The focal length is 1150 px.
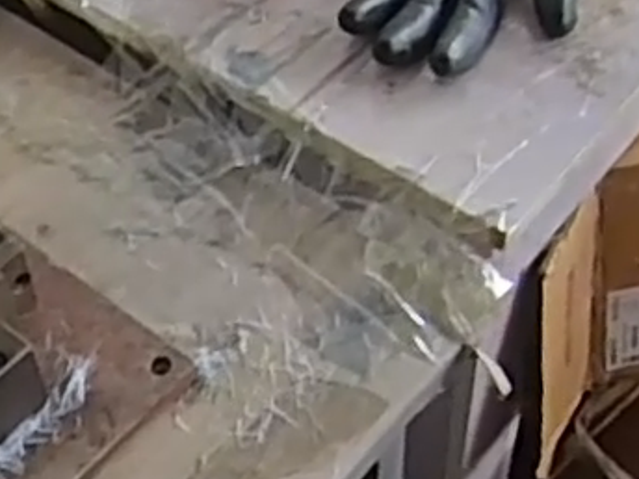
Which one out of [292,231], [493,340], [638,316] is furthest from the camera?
[638,316]

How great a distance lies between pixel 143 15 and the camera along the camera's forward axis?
66.3 centimetres

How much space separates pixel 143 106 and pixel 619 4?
0.285m

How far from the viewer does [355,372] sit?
52.6cm

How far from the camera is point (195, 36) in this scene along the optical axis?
0.649 m

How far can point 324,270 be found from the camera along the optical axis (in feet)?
1.839

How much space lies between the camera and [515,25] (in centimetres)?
65.8

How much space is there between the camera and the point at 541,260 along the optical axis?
70.7 cm

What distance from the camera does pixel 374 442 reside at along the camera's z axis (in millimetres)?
499

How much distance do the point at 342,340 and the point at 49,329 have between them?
0.135 m

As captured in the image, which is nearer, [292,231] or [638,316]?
[292,231]

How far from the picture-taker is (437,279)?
54.7 centimetres

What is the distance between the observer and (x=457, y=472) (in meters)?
0.828

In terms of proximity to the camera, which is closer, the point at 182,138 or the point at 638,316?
the point at 182,138

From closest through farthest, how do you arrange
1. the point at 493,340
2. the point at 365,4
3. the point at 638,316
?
the point at 365,4 < the point at 493,340 < the point at 638,316

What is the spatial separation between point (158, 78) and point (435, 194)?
0.584 ft

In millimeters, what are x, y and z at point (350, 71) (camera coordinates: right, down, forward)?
(17, -94, 634)

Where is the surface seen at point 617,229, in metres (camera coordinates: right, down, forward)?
(0.210, -0.007, 0.804)

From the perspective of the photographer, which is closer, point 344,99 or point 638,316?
point 344,99

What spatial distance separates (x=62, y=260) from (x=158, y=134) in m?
0.091

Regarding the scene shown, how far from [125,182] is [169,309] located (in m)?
0.086

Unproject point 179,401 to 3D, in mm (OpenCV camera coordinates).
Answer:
(-62, 71, 517)

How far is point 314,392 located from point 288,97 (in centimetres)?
17.6
